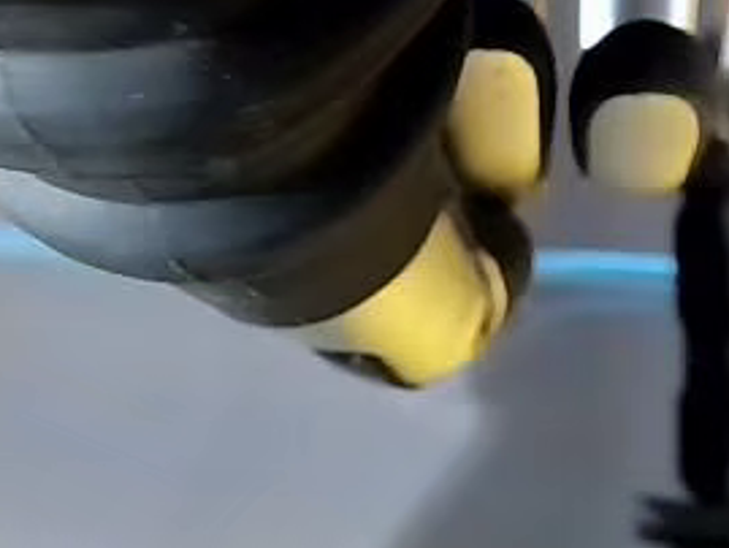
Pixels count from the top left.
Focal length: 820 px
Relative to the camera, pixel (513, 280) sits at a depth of 11.9 cm.
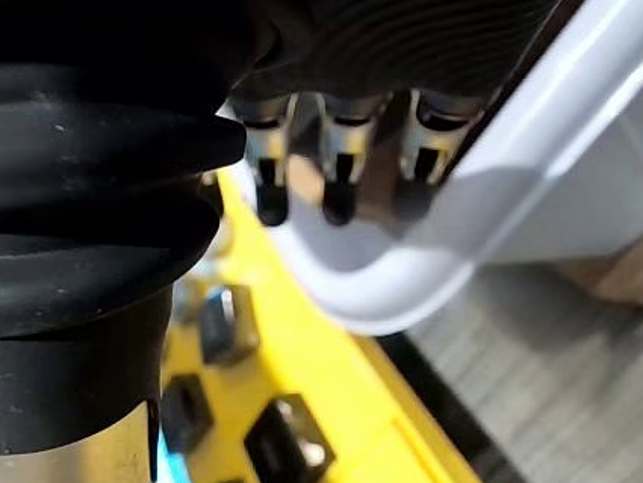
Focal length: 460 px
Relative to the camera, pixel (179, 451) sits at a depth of 79.1 cm.
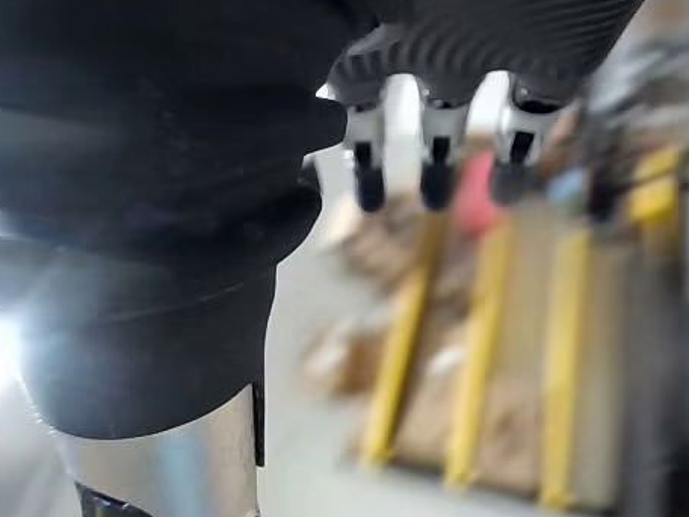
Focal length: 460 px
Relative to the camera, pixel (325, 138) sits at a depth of 6.7 cm.
